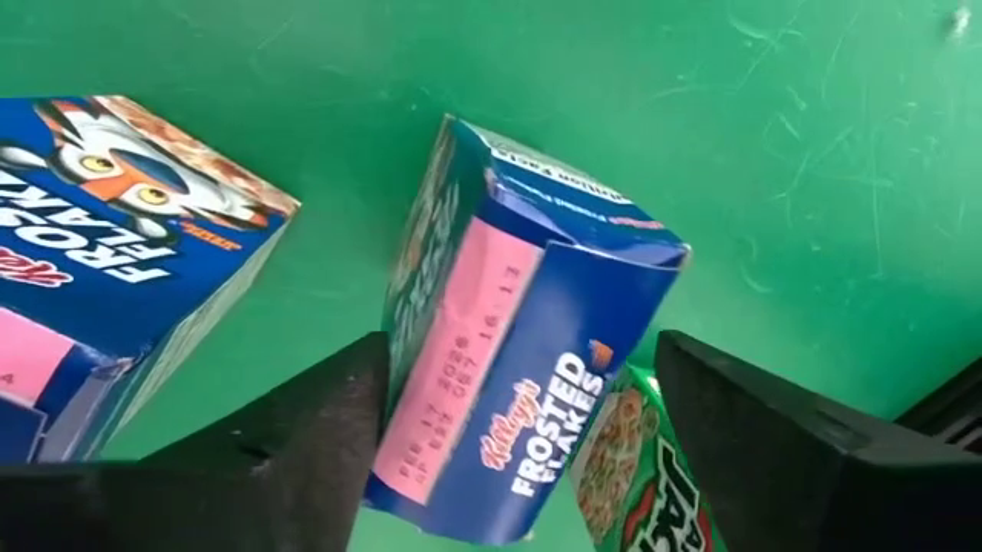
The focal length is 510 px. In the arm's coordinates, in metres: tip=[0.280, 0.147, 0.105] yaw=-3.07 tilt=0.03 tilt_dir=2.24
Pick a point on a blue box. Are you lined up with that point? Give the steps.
Blue box: pixel (522, 368)
Spot straight below the gripper: (538, 359)
Offset right in the picture ≈ -0.005 m
Offset up in the picture ≈ 0.009 m
Picture right, in the arm's axes = (cos(yaw), sin(yaw)) = (cos(-3.07), sin(-3.07)) = (-0.997, -0.072)
Picture up, in the arm's axes = (-sin(yaw), cos(yaw)) = (0.072, -0.997)
Move = offset right · picture right + offset up · picture up = -0.005 · (-0.997, -0.072) + 0.009 · (0.072, -0.997) = (0.006, -0.009) m
New position = tip + move = (0.280, 0.147) + (0.006, -0.009) = (0.286, 0.138) m
Length of the move = √(0.006² + (-0.009)²) = 0.011 m
Lined up (within 0.02 m)? 0.011 < 0.02, so yes
